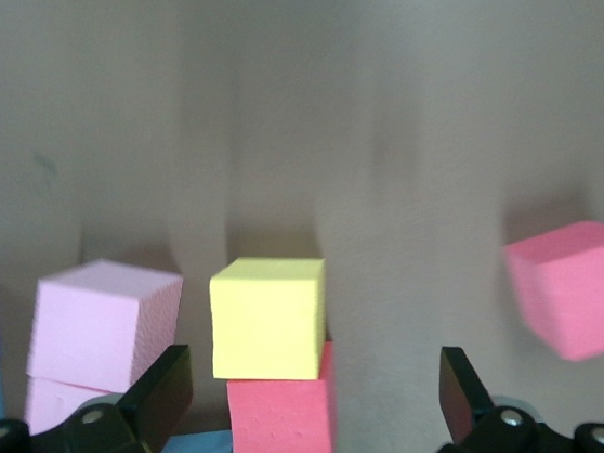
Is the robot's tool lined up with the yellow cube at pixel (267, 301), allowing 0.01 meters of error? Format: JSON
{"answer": false}

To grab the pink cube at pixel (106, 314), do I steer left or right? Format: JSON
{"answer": "left"}

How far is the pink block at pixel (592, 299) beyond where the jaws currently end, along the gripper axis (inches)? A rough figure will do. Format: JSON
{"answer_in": 3}

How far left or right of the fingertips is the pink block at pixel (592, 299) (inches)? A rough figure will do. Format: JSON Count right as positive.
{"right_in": 6}

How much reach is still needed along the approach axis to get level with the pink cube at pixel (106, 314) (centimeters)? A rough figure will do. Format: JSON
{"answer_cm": 8}

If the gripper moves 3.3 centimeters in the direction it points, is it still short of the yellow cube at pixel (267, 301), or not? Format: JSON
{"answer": true}

